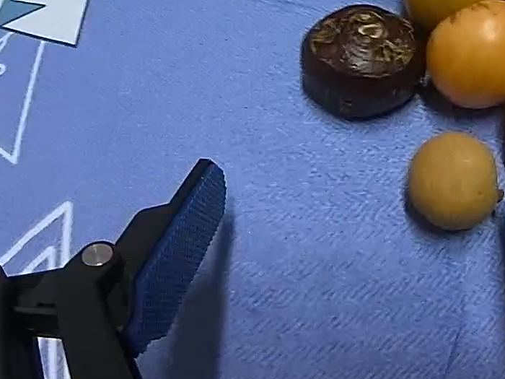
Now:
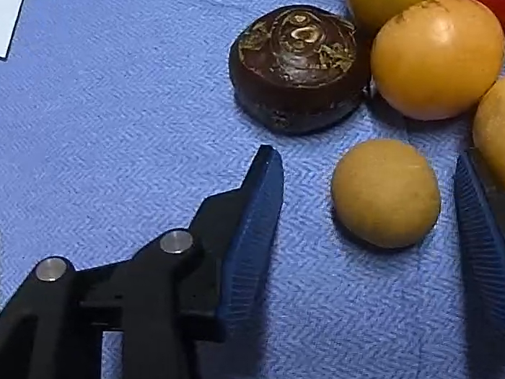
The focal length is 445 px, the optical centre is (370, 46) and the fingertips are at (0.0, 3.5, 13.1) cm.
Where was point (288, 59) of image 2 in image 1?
[356, 52]
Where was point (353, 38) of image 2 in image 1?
[411, 35]
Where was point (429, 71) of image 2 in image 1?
[478, 66]
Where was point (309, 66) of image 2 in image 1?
[375, 58]
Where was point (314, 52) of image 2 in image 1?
[379, 46]
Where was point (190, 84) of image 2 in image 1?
[260, 72]
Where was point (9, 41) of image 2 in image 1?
[78, 29]
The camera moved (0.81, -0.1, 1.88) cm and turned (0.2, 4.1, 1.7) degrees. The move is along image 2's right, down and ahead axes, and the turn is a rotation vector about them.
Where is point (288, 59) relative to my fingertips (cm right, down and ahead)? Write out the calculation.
Match in image 1: (356, 52)
Lens distortion: small
With the camera's turn undone = (356, 52) rotated by (-0.2, -4.1, -1.7) degrees = (324, 54)
Disparity in x = 324 - 288 = 36 px
Pixels from centre = 324 - 370 = -46 px
Depth = (focal length * move right - pixels from centre * move ahead) / disparity = (445 * 0.81 - (-46) * 1.88) / 36 = (360.45 - (-86.48)) / 36 = 446.93 / 36 = 12.4 cm
Right of the camera = (x - centre x) * depth / focal length = (288 - 370) * 12.4 / 445 = -2.3 cm
Down from the camera = (y - centre y) * depth / focal length = (59 - 46) * 12.4 / 445 = 0.4 cm
Offset = (right, down, depth) - fingertips = (-2.3, 0.4, 12.4) - (0.0, 3.5, 13.1) = (-2.3, -3.1, -0.7) cm
Between the fingers? no
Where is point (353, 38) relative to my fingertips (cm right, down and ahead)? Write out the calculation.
Match in image 1: (411, 35)
Lens distortion: small
With the camera's turn undone = (411, 35) rotated by (-0.2, -4.1, -1.7) degrees = (379, 36)
Disparity in x = 379 - 353 = 26 px
Pixels from centre = 379 - 370 = 9 px
Depth = (focal length * move right - pixels from centre * move ahead) / disparity = (445 * 0.81 - 9 * 1.88) / 26 = (360.45 - 16.92) / 26 = 343.53 / 26 = 13.2 cm
Right of the camera = (x - centre x) * depth / focal length = (353 - 370) * 13.2 / 445 = -0.5 cm
Down from the camera = (y - centre y) * depth / focal length = (38 - 46) * 13.2 / 445 = -0.2 cm
Offset = (right, down, depth) - fingertips = (-0.5, -0.2, 13.2) - (0.0, 3.5, 13.1) = (-0.5, -3.7, 0.1) cm
Between the fingers? no
